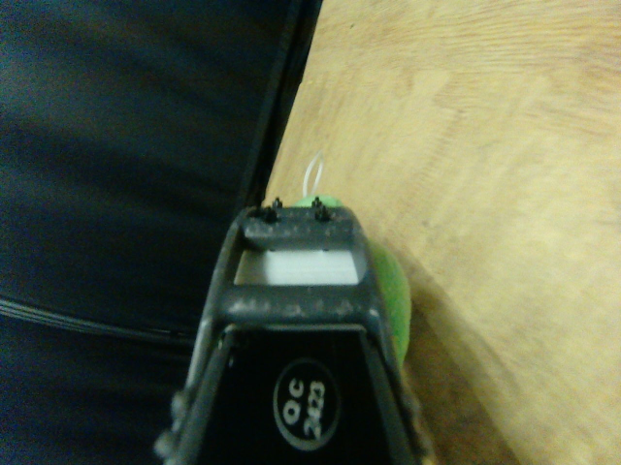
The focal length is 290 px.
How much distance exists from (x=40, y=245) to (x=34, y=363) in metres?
0.197

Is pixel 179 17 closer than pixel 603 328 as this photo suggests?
No

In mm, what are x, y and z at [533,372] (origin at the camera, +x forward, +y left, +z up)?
(98, -81, -51)

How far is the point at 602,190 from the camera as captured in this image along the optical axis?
94 mm

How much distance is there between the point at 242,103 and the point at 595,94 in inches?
18.37

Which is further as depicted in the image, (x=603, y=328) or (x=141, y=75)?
(x=141, y=75)

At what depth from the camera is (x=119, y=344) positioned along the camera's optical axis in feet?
1.845

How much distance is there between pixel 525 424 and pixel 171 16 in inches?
21.99

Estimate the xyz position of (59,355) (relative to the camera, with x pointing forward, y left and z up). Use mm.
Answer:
(523, 376, -235)

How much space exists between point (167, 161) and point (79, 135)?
123 millimetres

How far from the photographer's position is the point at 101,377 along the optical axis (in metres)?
0.544

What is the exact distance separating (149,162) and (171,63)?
0.511 feet

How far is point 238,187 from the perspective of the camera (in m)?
0.546

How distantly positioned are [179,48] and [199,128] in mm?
117

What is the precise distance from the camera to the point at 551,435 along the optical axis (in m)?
0.088

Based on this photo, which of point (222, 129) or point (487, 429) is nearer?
point (487, 429)

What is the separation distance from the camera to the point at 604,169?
9.5cm

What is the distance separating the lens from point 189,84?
1.578 feet

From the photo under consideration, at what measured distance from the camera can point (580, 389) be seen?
0.280ft

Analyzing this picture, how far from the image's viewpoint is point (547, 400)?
92 mm

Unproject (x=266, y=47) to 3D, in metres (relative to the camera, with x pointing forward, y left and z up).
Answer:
(0.495, 0.031, 0.271)
